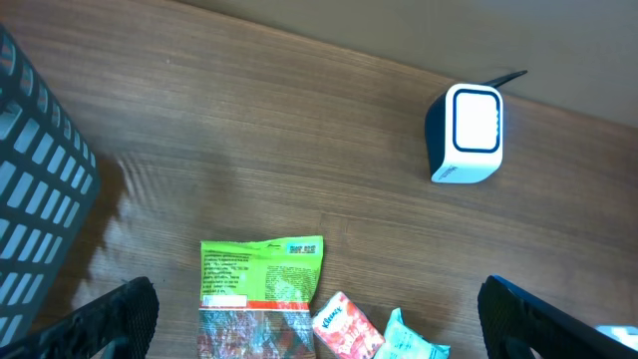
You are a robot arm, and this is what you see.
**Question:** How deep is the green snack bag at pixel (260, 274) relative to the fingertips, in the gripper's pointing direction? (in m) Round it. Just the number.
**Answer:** 0.21

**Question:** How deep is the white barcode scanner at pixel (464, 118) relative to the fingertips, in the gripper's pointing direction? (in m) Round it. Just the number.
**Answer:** 0.35

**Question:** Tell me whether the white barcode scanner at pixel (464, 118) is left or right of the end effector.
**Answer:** right

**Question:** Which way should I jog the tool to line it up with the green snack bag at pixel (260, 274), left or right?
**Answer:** left

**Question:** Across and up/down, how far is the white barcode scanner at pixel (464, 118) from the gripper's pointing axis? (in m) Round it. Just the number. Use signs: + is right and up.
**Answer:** (0.19, -0.04)

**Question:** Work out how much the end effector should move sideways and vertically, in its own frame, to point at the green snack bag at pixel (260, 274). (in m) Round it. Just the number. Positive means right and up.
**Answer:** (-0.07, -0.18)

